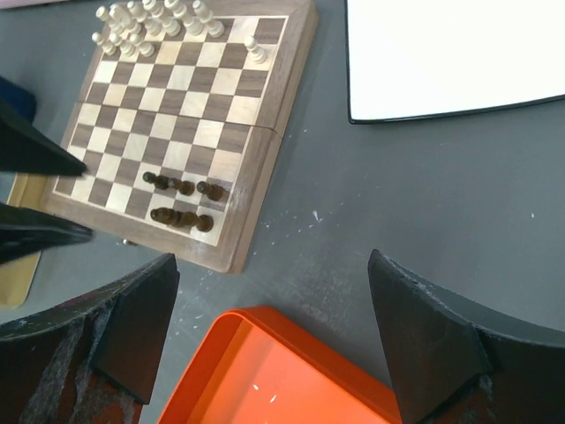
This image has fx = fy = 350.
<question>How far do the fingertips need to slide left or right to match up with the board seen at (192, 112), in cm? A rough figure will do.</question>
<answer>I'd say 9 centimetres to the left.</answer>
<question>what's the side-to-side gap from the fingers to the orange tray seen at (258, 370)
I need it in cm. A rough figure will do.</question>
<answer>Close to 2 centimetres to the left.</answer>
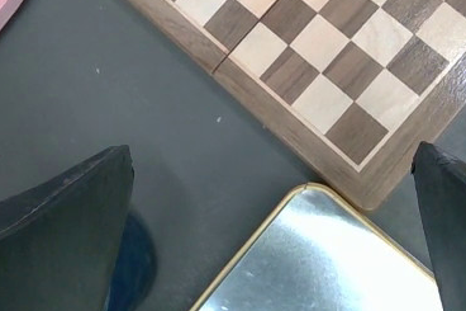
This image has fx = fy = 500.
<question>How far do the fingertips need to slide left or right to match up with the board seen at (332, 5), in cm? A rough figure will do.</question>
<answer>I'd say 4 centimetres to the right.</answer>
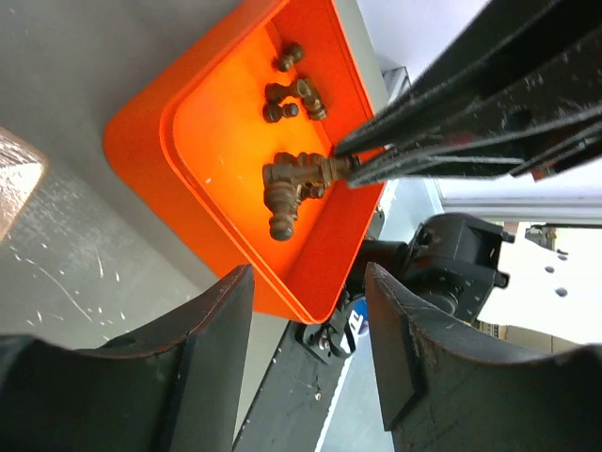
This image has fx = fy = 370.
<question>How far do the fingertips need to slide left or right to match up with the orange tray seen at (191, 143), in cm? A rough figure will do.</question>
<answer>I'd say 8 centimetres to the left.</answer>
